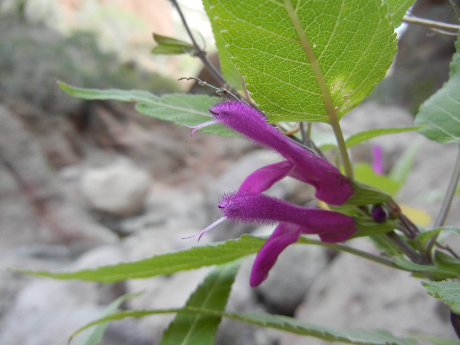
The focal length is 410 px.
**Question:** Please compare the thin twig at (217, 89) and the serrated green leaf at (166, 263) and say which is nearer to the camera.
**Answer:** The thin twig is the nearer one.

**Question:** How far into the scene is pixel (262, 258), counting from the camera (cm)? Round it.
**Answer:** Approximately 8 cm.

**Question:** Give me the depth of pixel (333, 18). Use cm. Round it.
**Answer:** 6 cm, roughly.

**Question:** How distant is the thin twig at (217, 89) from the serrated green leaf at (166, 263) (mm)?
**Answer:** Close to 49 mm.

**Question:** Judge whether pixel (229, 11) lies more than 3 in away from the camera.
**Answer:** No

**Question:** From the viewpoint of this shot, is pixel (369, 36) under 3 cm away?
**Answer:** No

